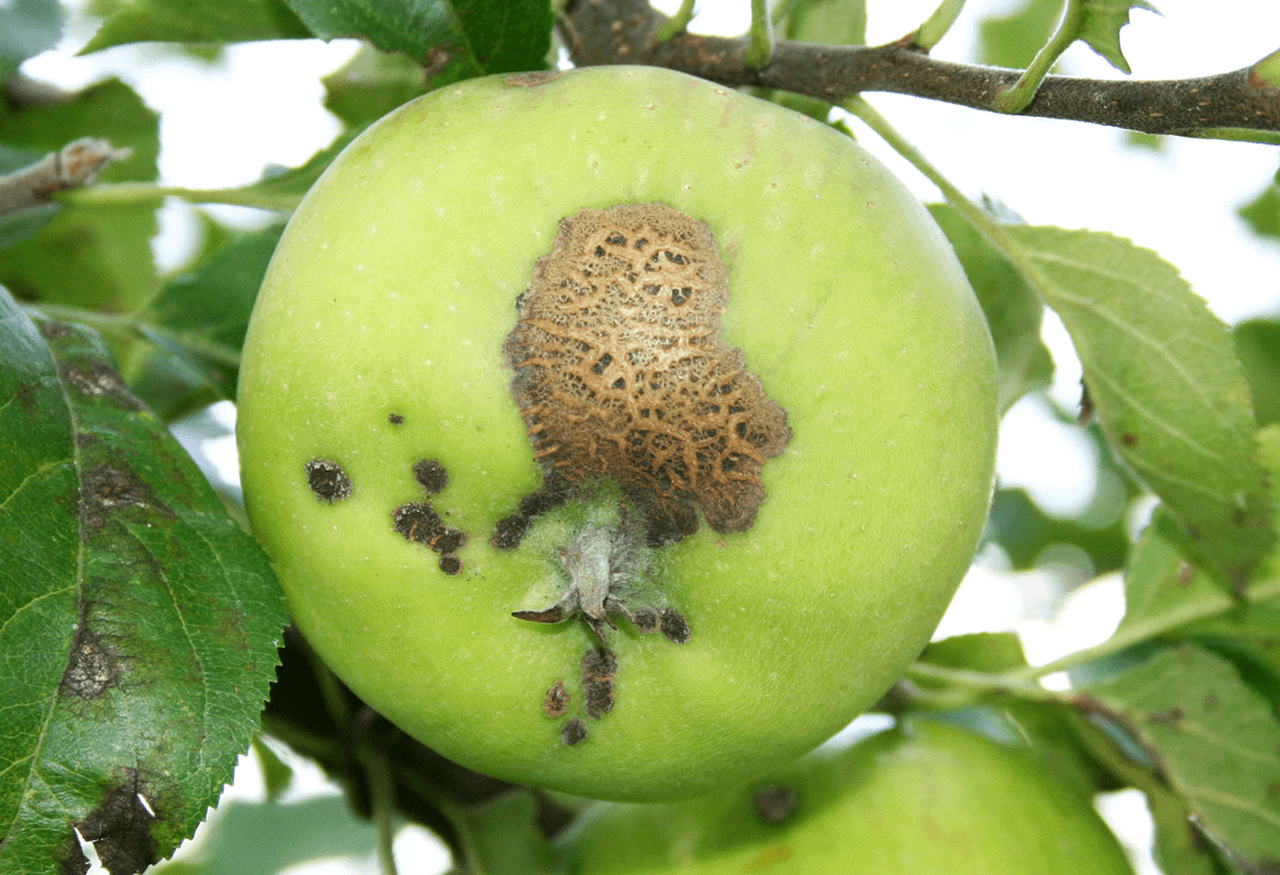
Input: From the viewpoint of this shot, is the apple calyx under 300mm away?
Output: yes
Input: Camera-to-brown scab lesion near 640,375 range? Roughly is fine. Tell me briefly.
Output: About 163mm from the camera.
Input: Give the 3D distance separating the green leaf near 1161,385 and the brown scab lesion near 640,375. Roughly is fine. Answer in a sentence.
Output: I get 64mm.
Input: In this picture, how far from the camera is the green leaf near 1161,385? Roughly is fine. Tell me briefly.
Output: Maybe 193mm.
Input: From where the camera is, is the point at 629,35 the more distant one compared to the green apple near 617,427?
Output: yes
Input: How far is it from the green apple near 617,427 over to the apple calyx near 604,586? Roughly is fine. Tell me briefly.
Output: Straight line: 15mm.
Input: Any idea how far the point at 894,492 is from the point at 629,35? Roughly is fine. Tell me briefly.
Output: Straight line: 70mm.
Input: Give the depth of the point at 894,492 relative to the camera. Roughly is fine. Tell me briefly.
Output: Approximately 165mm.
